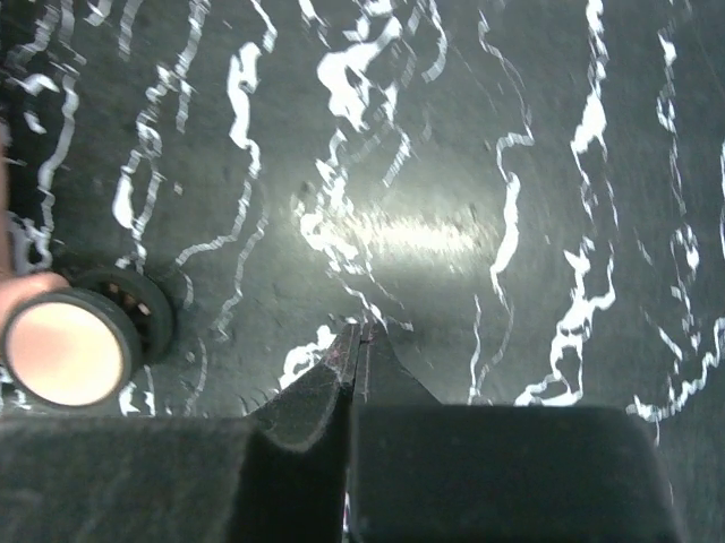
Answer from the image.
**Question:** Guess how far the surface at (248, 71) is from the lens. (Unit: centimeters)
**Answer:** Estimated at 25.5 centimetres.

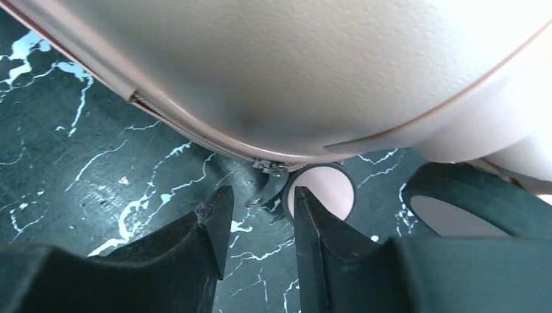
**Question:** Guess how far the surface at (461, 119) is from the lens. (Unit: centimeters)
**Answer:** Estimated at 6.0 centimetres.

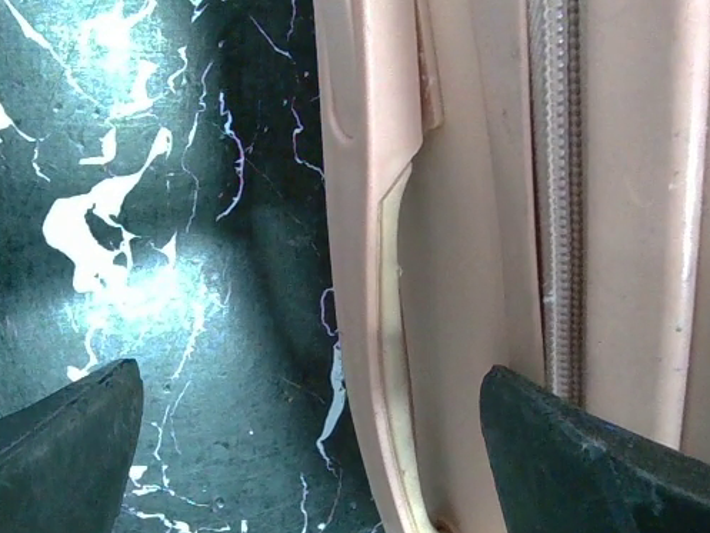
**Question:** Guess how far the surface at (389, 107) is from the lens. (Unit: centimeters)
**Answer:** Estimated at 14.2 centimetres.

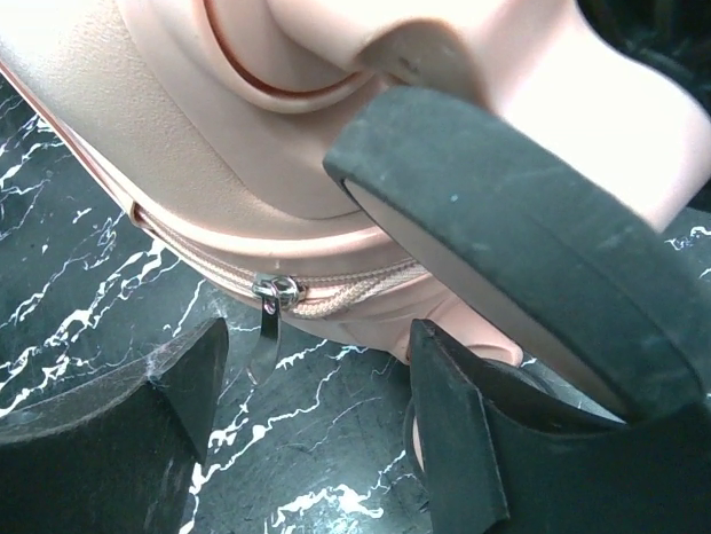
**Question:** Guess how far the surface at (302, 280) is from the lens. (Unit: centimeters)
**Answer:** Estimated at 13.1 centimetres.

